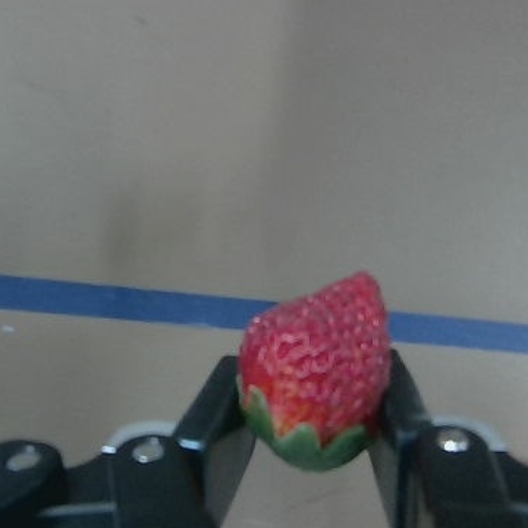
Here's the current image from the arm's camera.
Teleop here, how wide is the strawberry @ (313, 377) so I can set the jaws? [centimetres] Digits only. Answer: 3.1
Find the distance between the strawberry @ (313, 377) and the camera. [centimetres] Digits only. Answer: 12.8
